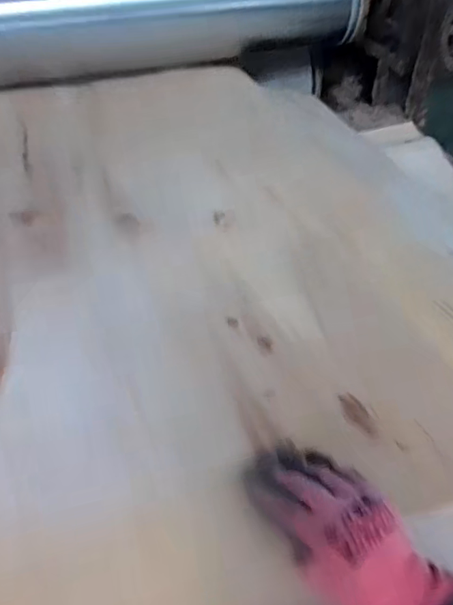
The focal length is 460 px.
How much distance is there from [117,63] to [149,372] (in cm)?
97.4

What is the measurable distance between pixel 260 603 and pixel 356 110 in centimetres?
115.8

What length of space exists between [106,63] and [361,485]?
46.50 inches

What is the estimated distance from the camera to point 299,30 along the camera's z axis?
1144 millimetres

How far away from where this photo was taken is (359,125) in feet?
3.767

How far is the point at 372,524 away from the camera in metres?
0.299

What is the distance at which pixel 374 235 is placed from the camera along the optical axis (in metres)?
0.663

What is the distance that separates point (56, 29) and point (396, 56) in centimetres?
82.9

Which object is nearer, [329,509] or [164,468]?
[329,509]

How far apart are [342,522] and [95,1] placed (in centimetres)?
120.7

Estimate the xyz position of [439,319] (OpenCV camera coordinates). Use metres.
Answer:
(0.257, 0.021, 0.533)

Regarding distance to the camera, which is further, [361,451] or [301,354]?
[301,354]

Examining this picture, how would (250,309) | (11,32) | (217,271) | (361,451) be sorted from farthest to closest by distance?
(11,32), (217,271), (250,309), (361,451)

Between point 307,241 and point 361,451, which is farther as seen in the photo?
point 307,241

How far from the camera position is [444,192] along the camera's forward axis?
873mm

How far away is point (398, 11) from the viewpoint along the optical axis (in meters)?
1.157

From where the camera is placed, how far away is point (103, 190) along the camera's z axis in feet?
2.805

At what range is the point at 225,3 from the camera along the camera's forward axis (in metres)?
1.115

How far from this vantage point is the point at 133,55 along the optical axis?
1195 millimetres

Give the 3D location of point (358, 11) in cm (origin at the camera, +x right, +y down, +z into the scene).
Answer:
(31.4, -67.7, 110.9)

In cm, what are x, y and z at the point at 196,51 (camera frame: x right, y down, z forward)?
(-6.7, -60.9, 119.0)

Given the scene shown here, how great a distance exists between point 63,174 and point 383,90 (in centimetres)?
88.1

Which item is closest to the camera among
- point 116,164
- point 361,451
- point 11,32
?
point 361,451
